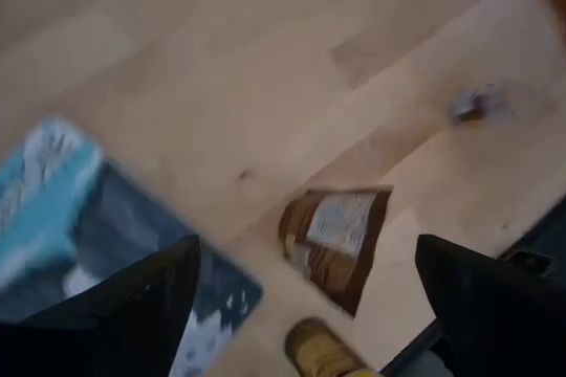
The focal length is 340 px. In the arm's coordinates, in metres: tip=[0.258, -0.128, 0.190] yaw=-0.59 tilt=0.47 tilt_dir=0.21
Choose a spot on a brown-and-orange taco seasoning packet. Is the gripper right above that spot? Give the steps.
Brown-and-orange taco seasoning packet: pixel (332, 243)
Spot straight below the gripper: (216, 209)
Offset right in the picture: about 0.067 m
Offset up in the picture: about -0.019 m
Picture right, in the arm's axes = (cos(yaw), sin(yaw)) = (cos(-0.59), sin(-0.59)) = (0.831, -0.556)
Picture up, in the arm's axes = (-sin(yaw), cos(yaw)) = (0.556, 0.831)
Move = offset right * picture right + offset up * picture up = 0.067 * (0.831, -0.556) + (-0.019) * (0.556, 0.831) = (0.045, -0.053) m
Target = tip + move = (0.258, -0.128) + (0.045, -0.053) = (0.303, -0.181) m
Length of the move = sqrt(0.045^2 + (-0.053)^2) = 0.070 m
Lined up (within 0.02 m)? 0.070 >= 0.02, so no
